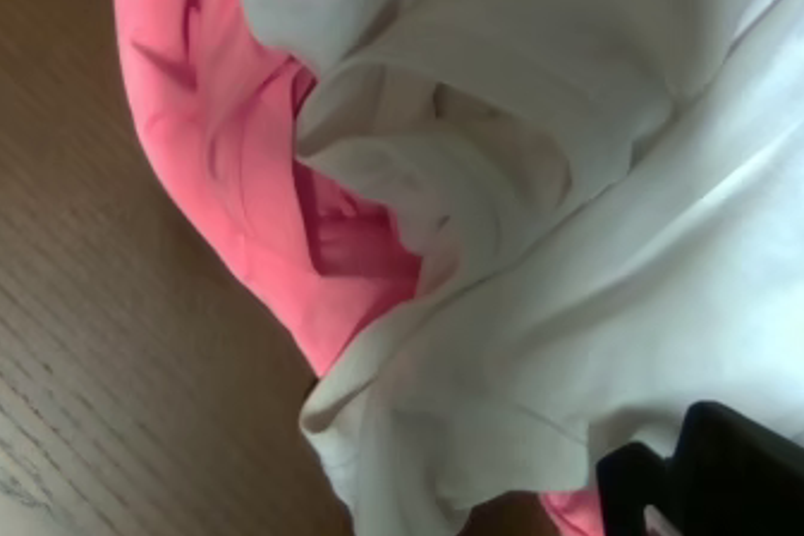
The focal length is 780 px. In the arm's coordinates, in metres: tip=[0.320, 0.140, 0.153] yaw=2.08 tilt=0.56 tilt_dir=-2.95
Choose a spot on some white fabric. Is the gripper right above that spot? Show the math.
White fabric: pixel (647, 101)
Where the gripper would land: (187, 309)
Offset right in the image ≈ 0.109 m
Offset up in the image ≈ 0.060 m
Image right, in the arm's axes = (cos(yaw), sin(yaw)) = (cos(2.08), sin(2.08)) = (-0.487, 0.873)
Image up, in the arm's axes = (-sin(yaw), cos(yaw)) = (-0.873, -0.487)
Move = offset right · image right + offset up · image up = 0.109 · (-0.487, 0.873) + 0.060 · (-0.873, -0.487) = (-0.105, 0.066) m
Goal = tip + move = (0.320, 0.140) + (-0.105, 0.066) = (0.215, 0.206) m
Distance to move = √((-0.105)² + 0.066²) = 0.124 m
Lined up (within 0.02 m)? 0.124 ≥ 0.02, so no
